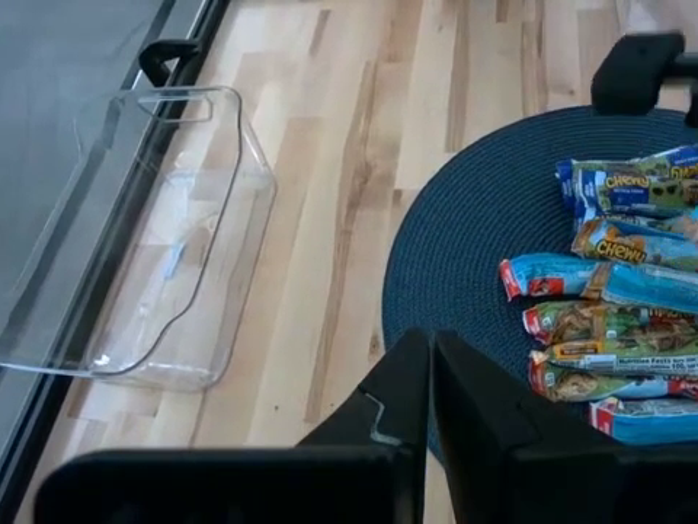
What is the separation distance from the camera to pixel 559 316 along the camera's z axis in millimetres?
338

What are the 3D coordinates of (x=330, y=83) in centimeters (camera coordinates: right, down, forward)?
(-2.0, -20.6, 54.9)

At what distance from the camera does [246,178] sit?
1.677ft

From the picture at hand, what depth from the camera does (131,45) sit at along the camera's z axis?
7.637 ft

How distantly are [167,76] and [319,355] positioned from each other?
441mm

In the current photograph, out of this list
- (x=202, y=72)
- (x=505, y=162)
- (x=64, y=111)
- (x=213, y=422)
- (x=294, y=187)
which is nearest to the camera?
(x=213, y=422)

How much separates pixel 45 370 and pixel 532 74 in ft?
1.77

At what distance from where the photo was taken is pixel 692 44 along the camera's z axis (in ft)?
1.47

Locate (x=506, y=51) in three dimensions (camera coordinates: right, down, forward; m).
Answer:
(0.173, -0.230, 0.505)

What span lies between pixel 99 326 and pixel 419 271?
30.9 cm

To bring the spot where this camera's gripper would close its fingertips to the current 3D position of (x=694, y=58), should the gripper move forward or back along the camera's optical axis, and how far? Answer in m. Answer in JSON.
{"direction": "forward", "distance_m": 0.153}

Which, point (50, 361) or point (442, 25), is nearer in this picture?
point (50, 361)

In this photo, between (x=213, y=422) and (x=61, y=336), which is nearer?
(x=213, y=422)

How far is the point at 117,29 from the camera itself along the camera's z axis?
2423 millimetres

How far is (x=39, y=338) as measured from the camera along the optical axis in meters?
0.46

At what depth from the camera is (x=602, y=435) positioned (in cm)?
6.0

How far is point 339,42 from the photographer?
57.8 centimetres

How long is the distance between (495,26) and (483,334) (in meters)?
0.37

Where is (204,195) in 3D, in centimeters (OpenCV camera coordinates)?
(-15.2, -7.0, 51.4)

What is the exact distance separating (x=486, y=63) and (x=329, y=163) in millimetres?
205

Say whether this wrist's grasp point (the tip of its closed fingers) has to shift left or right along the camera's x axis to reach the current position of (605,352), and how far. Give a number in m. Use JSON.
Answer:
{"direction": "right", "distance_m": 0.149}

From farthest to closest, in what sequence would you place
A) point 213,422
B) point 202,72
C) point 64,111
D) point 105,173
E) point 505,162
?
point 64,111
point 202,72
point 105,173
point 505,162
point 213,422

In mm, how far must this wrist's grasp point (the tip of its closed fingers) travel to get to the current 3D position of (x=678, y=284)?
291

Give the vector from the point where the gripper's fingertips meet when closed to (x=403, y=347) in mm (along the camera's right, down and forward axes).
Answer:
(-8, -3, -15)

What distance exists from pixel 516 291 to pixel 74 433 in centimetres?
39.3

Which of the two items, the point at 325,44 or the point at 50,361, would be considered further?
the point at 325,44

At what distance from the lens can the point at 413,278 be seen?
0.41 meters
